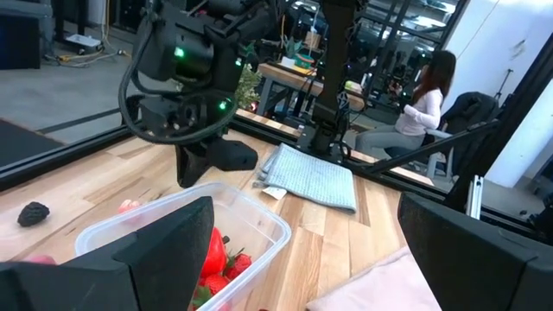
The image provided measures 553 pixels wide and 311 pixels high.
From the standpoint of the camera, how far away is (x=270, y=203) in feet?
1.596

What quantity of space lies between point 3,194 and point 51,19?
3699 millimetres

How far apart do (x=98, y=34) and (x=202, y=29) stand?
4.950m

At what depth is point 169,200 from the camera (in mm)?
276

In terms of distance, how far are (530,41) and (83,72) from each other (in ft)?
18.813

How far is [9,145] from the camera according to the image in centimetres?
168.5

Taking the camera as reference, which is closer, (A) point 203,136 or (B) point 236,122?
(A) point 203,136

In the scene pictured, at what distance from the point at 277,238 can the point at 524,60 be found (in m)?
5.128

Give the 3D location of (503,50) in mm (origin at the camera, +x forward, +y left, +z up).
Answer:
(3919, -3172, 1524)

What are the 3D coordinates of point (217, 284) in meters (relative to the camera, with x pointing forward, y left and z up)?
(0.275, 0.061, -0.125)

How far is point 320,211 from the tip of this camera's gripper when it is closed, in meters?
0.420

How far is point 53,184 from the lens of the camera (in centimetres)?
36.7

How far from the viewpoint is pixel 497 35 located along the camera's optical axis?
3902 mm

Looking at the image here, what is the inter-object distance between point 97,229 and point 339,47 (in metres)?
0.506

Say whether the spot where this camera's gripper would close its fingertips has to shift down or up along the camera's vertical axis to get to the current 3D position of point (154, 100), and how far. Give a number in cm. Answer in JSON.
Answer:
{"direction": "up", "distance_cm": 8.6}

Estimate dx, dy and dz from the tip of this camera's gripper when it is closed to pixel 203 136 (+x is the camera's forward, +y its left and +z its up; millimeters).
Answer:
(205, 96, 43)

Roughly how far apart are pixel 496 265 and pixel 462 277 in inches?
0.50

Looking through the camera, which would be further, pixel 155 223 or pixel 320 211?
pixel 320 211

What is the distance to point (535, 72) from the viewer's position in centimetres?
57.4

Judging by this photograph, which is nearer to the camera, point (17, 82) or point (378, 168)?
point (378, 168)

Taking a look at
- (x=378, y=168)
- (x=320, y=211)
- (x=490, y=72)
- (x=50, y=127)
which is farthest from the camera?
(x=490, y=72)

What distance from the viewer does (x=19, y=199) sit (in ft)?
1.080

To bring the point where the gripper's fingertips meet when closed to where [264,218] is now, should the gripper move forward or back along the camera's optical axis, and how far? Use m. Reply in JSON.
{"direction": "forward", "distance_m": 0.210}

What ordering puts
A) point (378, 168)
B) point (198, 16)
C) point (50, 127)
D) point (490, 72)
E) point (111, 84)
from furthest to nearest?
1. point (490, 72)
2. point (111, 84)
3. point (50, 127)
4. point (378, 168)
5. point (198, 16)

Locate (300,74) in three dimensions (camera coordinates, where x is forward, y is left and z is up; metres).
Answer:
(2.030, -0.151, 0.605)

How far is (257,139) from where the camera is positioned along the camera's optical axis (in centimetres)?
72.6

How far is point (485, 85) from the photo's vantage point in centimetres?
412.6
